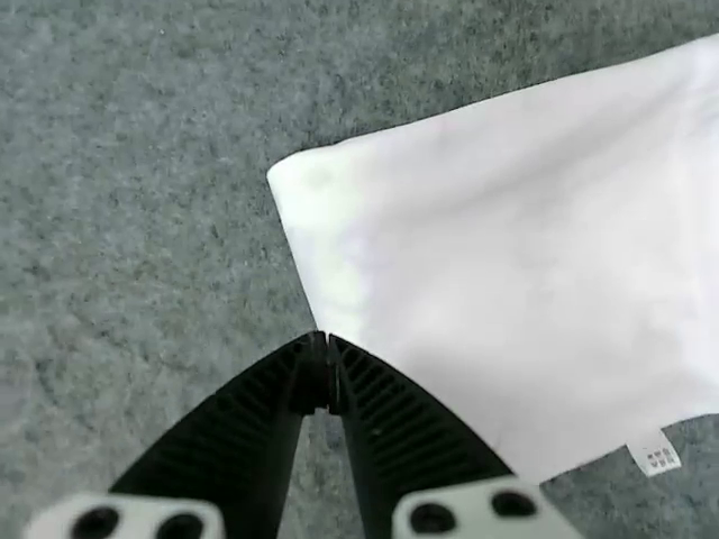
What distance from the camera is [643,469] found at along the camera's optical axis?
207mm

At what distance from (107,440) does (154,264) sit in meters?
0.072

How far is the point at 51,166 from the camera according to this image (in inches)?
7.18

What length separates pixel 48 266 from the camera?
0.620 ft

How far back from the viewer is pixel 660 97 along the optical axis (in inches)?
7.24

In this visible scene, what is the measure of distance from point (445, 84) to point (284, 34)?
0.200 feet

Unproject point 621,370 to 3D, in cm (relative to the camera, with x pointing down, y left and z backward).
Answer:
(4.0, -10.4, -19.4)

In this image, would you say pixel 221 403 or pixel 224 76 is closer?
pixel 221 403

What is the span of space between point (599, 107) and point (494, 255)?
0.064 metres

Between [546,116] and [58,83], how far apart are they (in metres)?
0.172

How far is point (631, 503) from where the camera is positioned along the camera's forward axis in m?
0.212

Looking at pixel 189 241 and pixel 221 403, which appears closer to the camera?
pixel 221 403

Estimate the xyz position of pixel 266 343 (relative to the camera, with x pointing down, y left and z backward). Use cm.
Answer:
(3.1, 3.0, -19.6)

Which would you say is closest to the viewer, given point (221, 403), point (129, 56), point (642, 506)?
point (221, 403)

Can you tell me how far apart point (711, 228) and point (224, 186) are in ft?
0.604

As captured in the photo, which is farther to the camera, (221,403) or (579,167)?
(579,167)

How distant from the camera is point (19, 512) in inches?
7.94

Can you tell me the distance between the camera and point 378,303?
7.38 inches

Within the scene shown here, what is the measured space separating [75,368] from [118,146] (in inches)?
3.36

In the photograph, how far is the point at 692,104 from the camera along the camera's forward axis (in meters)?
0.185

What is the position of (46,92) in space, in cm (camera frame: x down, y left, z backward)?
(-6.0, 10.4, -17.9)

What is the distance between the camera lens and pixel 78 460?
199mm

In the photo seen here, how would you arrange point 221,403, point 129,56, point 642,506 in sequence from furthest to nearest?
point 642,506
point 129,56
point 221,403
